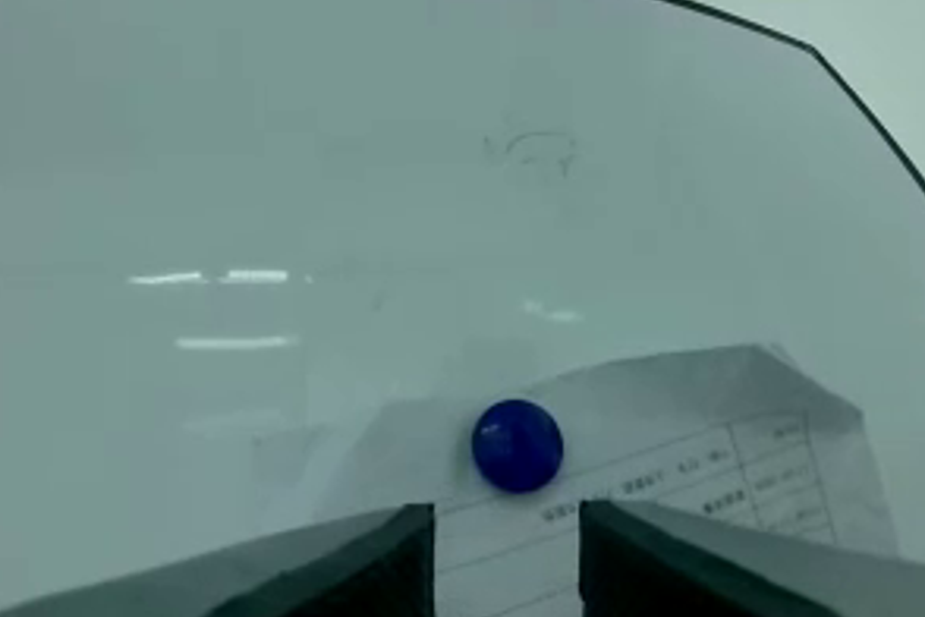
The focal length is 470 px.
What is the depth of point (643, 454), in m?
0.16
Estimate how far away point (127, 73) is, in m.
0.19
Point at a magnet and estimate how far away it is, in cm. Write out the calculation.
Pixel: (514, 448)
Edges: (470, 447), (561, 447)
Size in pixels = 561 - 470 = 91 px
Real size ~ 2.8 cm
Depth = focal length * real size / size in pixels = 470 * 2.8 / 91 = 14.5 cm
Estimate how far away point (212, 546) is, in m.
0.11
